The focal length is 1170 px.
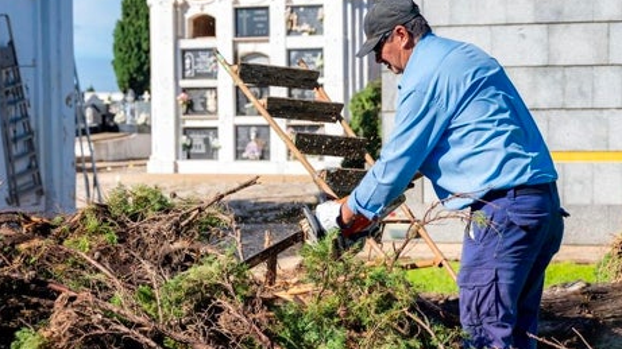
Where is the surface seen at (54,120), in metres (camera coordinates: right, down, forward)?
(-3.37, -0.71, 15.40)

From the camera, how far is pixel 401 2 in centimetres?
478

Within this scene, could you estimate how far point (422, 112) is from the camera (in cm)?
460

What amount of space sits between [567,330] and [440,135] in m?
1.77

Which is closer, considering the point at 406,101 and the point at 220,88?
the point at 406,101

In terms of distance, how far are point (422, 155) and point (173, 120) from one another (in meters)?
21.8

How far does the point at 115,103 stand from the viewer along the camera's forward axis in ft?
155

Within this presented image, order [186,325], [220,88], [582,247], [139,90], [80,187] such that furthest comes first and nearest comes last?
[139,90] > [220,88] > [80,187] > [582,247] > [186,325]

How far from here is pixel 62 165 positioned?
51.1 ft

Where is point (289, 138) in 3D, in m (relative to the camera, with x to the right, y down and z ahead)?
(-0.14, -0.24, 7.63)

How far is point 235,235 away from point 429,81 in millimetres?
1159

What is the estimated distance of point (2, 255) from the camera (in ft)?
15.8

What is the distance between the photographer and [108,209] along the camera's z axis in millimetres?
5559

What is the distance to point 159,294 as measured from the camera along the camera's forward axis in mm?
4586

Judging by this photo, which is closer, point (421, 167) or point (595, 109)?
point (421, 167)

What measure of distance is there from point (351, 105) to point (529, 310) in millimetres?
15346

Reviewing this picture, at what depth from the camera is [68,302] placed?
4.59 metres

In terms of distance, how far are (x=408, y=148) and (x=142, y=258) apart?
1.34 metres

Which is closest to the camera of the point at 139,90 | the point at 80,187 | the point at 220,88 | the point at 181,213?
the point at 181,213

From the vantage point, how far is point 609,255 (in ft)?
24.9

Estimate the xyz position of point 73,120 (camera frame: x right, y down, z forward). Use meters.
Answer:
(-3.19, -0.72, 15.72)

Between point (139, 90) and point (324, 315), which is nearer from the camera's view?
point (324, 315)

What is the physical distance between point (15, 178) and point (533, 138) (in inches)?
434
